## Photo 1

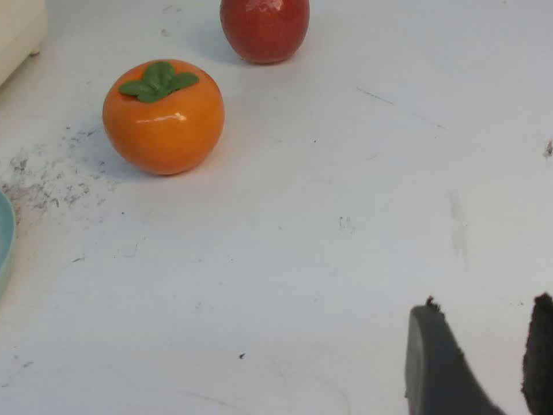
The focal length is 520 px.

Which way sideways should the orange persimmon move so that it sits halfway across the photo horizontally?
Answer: Right.
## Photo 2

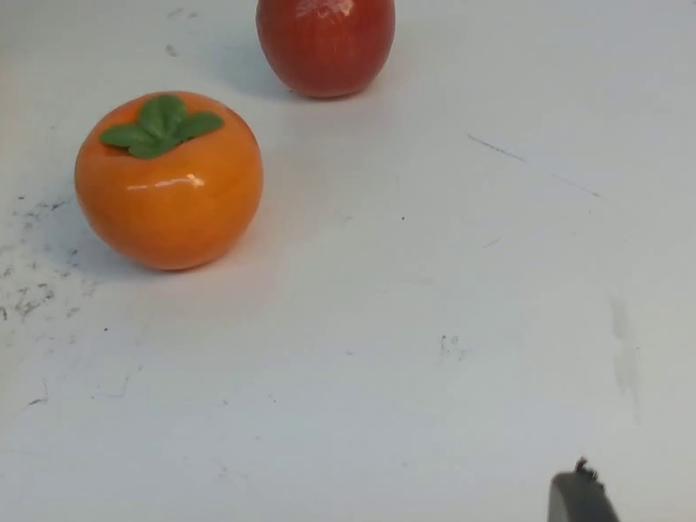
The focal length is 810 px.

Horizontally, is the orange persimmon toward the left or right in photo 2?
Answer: Left.
